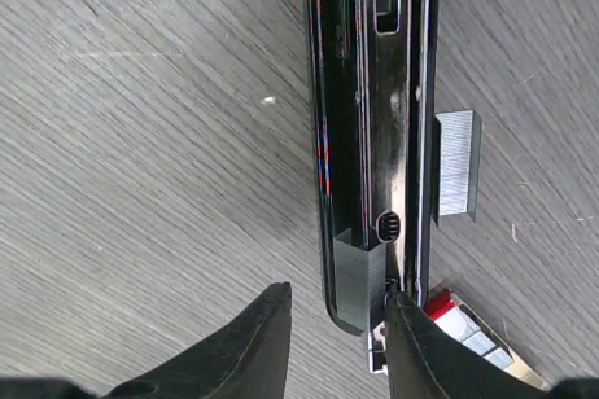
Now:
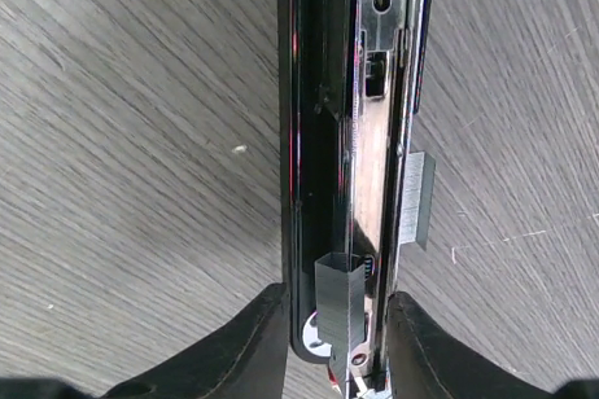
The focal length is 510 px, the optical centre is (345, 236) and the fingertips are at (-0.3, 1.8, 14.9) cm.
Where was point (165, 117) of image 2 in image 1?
[193, 65]
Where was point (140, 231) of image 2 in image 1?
[176, 180]
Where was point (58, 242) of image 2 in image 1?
[104, 187]
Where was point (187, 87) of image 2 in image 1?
[213, 34]
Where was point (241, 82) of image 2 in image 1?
[267, 29]
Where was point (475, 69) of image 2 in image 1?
[531, 15]
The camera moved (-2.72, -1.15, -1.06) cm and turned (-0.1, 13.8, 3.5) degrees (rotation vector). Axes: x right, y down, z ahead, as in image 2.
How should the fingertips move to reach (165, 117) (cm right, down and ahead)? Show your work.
Same point in image 1: (193, 65)
Lens distortion: small
Corrected for the turn = (193, 65) rotated by (0.1, -13.8, -3.5) degrees = (34, 59)
Parallax in x = 34 − 165 = -131 px
Pixels from centre = 34 − 345 = -311 px
Depth = (focal length × move right − pixels from centre × move ahead) / parallax = (510 × (-2.72) − (-311) × (-1.06)) / (-131) = (-1387.2 − 329.66) / (-131) = -1716.86 / (-131) = 13.1 cm
Right of the camera = (x − centre x) × depth / focal length = (165 − 345) × 13.1 / 510 = -4.6 cm
Down from the camera = (y − centre y) × depth / focal length = (117 − 236) × 13.1 / 510 = -3.1 cm
From the fingertips = (right, down, depth) − fingertips = (-4.6, -3.1, 13.1) − (-0.3, 1.8, 14.9) = (-4.3, -4.9, -1.8) cm
Between the fingers? no
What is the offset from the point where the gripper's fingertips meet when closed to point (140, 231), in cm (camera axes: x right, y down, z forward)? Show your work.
Same point in image 1: (176, 180)
Lens distortion: small
Corrected for the turn = (176, 180) rotated by (0.1, -13.8, -3.5) degrees = (21, 188)
Parallax in x = 21 − 140 = -119 px
Pixels from centre = 21 − 345 = -324 px
Depth = (focal length × move right − pixels from centre × move ahead) / parallax = (510 × (-2.72) − (-324) × (-1.06)) / (-119) = (-1387.2 − 343.44) / (-119) = -1730.64 / (-119) = 14.5 cm
Right of the camera = (x − centre x) × depth / focal length = (140 − 345) × 14.5 / 510 = -5.8 cm
Down from the camera = (y − centre y) × depth / focal length = (231 − 236) × 14.5 / 510 = -0.1 cm
From the fingertips = (right, down, depth) − fingertips = (-5.8, -0.1, 14.5) − (-0.3, 1.8, 14.9) = (-5.5, -1.9, -0.4) cm
Between the fingers? no
